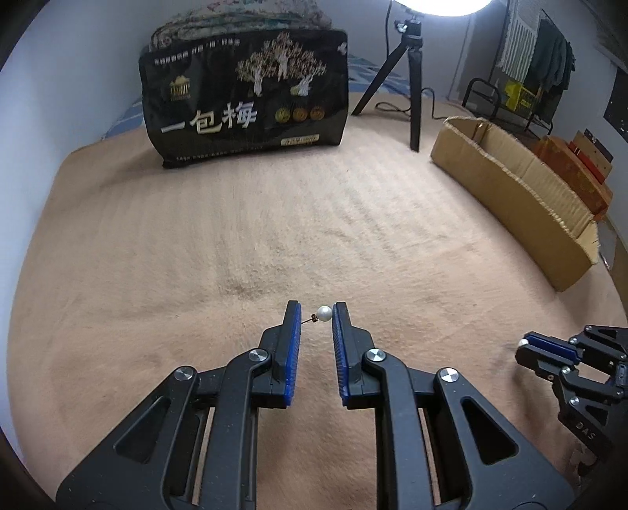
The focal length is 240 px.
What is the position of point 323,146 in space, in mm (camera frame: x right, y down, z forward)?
(10, -128, 286)

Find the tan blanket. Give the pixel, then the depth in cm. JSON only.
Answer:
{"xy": [275, 220], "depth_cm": 20.5}

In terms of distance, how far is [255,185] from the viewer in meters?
0.232

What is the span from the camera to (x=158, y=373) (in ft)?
0.387

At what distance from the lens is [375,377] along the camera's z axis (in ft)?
0.237

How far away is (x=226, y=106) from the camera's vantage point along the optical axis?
221 mm

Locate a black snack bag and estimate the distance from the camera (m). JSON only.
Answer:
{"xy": [247, 98], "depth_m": 0.223}

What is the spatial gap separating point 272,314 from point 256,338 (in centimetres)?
2.0

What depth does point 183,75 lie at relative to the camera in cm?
18.1

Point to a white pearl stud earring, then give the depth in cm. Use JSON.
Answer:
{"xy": [324, 313], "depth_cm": 12.5}

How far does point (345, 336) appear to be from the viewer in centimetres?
9.1

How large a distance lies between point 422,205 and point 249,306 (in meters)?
0.192

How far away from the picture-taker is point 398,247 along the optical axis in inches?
7.68

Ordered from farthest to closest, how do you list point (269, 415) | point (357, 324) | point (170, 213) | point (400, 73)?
point (400, 73) → point (170, 213) → point (357, 324) → point (269, 415)

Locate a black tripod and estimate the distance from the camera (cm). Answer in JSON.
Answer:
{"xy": [412, 79], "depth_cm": 26.3}

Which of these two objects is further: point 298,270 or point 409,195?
point 409,195

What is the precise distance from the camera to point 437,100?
526 millimetres

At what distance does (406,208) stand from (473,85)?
7.317ft

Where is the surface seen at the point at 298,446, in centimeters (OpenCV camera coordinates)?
(-0.9, 11.4, 10.3)

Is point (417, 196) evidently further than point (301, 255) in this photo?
Yes

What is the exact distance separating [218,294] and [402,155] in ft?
0.912
